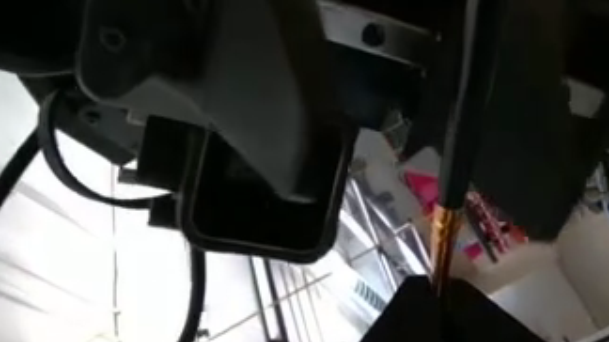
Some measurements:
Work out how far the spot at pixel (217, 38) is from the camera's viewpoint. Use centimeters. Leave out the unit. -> 12.3
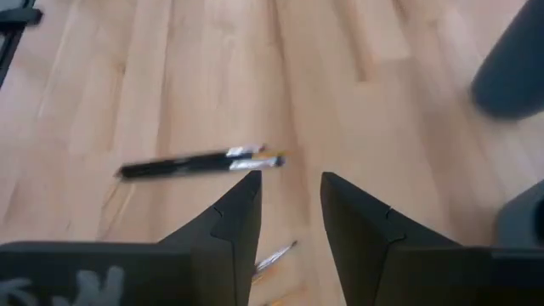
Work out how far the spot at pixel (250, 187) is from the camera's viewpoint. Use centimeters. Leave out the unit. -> 9.1
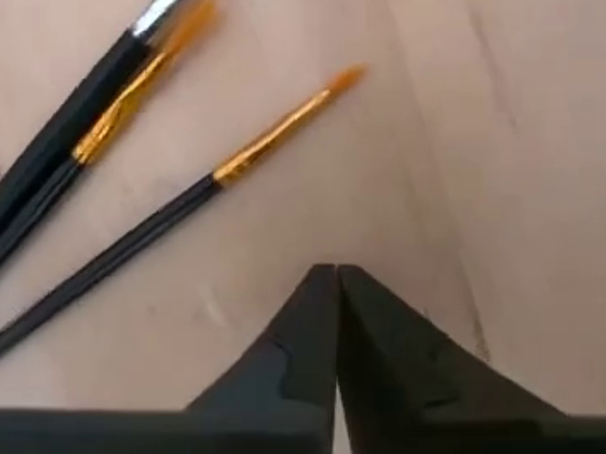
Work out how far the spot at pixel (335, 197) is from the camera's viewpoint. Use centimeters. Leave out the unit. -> 10.7
